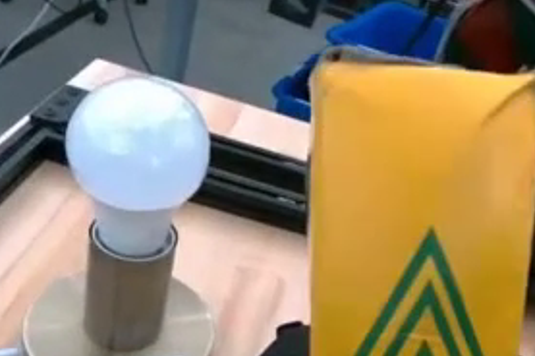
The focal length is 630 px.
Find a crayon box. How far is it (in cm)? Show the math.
Position in the image: (423, 229)
Edges: (311, 326), (519, 336)
Size in the image = sqrt((519 - 311)^2 + (336 - 326)^2) = 208 px
Real size ≈ 2.6 cm
Depth = focal length * real size / size in the image = 630 * 2.6 / 208 = 7.9 cm
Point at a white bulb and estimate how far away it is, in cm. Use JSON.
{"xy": [138, 248], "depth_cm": 28.0}
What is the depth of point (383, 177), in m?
0.073
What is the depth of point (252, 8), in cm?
322.4
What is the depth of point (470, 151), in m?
0.072
